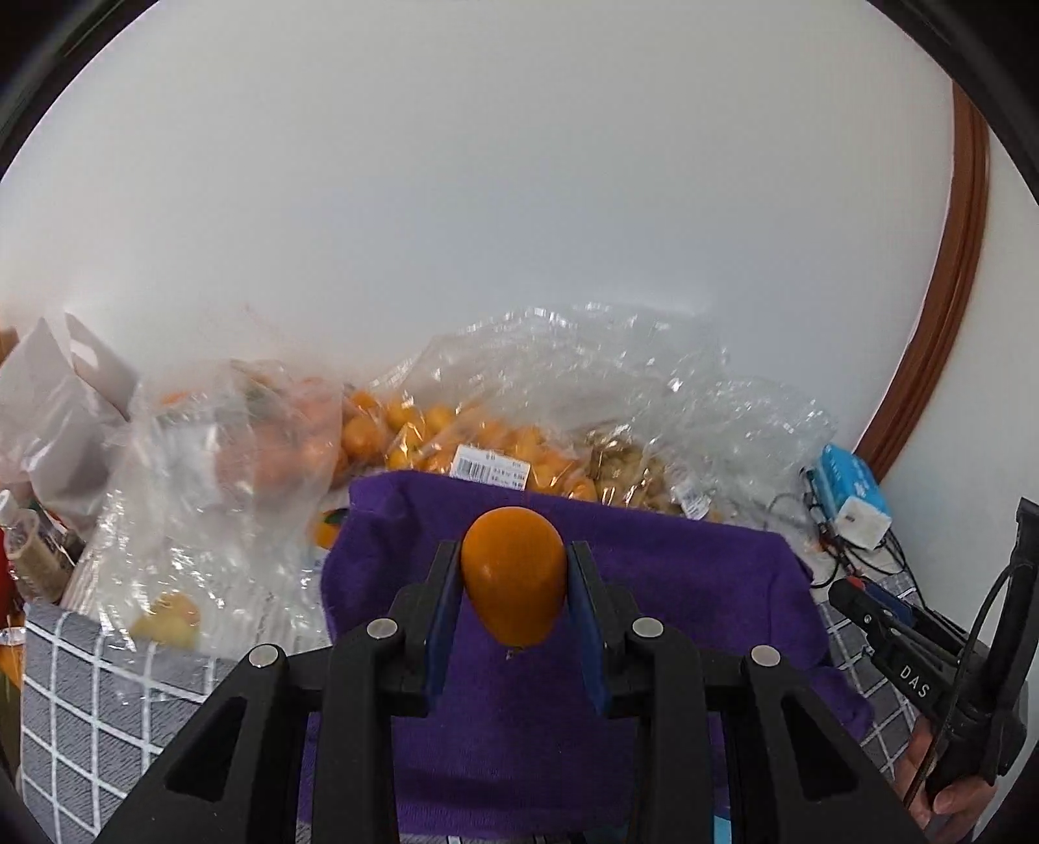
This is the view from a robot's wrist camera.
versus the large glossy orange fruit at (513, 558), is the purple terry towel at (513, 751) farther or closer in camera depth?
farther
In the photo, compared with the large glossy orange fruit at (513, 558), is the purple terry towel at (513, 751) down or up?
down
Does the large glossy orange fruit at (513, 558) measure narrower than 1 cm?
no
